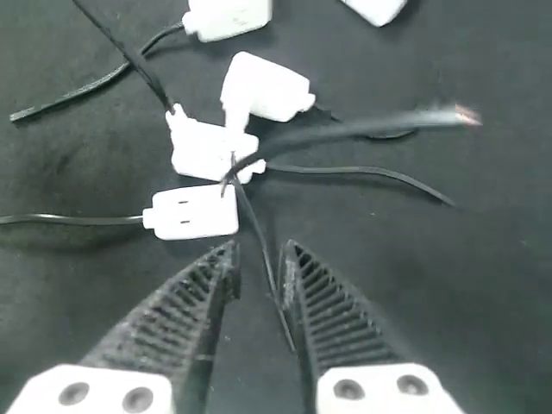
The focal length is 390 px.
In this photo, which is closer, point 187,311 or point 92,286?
point 187,311

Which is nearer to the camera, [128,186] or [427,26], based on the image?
[128,186]

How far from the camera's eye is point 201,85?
267 millimetres

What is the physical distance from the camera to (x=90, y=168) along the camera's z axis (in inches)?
9.95

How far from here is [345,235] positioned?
0.833 feet

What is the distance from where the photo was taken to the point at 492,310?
250mm

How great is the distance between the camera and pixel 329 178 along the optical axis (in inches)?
10.26

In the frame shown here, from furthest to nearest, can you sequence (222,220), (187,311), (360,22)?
(360,22)
(222,220)
(187,311)

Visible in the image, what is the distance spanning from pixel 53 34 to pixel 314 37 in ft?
0.59

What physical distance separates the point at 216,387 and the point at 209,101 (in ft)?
0.59

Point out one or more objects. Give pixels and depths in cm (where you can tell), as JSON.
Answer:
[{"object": "white socket", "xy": [191, 211], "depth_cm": 23.0}, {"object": "thin black cord", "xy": [260, 234]}]

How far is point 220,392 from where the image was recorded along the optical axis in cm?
23.2

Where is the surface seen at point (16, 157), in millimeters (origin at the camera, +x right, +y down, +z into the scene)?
(-163, -28, 252)

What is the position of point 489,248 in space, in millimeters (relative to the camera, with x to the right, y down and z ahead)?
(143, 31, 258)

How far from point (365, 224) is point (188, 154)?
121 millimetres

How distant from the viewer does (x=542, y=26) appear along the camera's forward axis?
0.962ft

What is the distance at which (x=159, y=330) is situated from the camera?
0.297ft

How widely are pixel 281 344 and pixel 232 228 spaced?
0.252 ft
